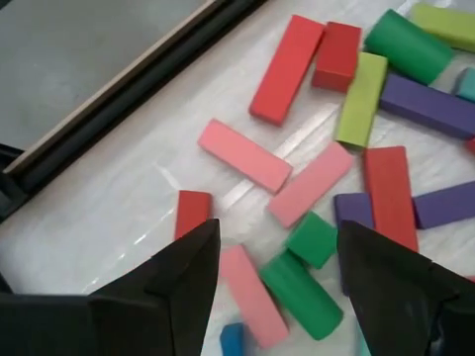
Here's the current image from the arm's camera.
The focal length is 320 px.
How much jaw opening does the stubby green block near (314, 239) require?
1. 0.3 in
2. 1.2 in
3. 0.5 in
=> 2
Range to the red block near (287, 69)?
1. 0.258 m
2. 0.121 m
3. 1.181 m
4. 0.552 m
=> 1
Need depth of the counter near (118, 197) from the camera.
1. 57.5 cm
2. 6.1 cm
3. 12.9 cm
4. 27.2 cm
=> 4
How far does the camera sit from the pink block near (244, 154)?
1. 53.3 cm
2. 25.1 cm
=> 2
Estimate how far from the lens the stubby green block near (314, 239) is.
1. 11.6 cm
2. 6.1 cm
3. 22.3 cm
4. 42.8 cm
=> 3
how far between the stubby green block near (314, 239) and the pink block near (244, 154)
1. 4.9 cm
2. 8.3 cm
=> 2
